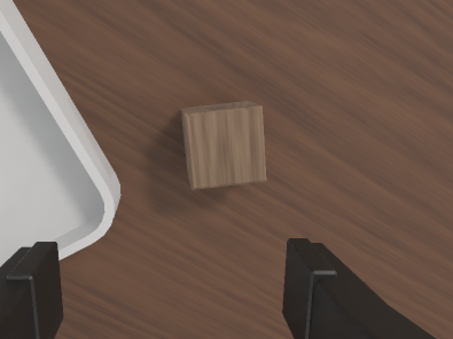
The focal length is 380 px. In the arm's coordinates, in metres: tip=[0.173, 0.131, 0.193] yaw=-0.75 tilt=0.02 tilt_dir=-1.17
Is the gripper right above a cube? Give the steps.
Cube: at (224, 144)
Where the gripper would land: (168, 160)
Error right in the image ≈ 0.028 m
Error up in the image ≈ 0.017 m
Image right, in the arm's axes = (cos(yaw), sin(yaw)) = (cos(-0.75), sin(-0.75)) = (0.732, -0.682)
Image up, in the arm's axes = (-sin(yaw), cos(yaw)) = (0.682, 0.732)
Move = error right * image right + error up * image up = 0.028 * (0.732, -0.682) + 0.017 * (0.682, 0.732) = (0.032, -0.007) m
Goal = tip + move = (0.173, 0.131) + (0.032, -0.007) = (0.205, 0.124) m
Distance to move = sqrt(0.032^2 + (-0.007)^2) = 0.033 m
Lined up (within 0.02 m)? 0.033 >= 0.02, so no
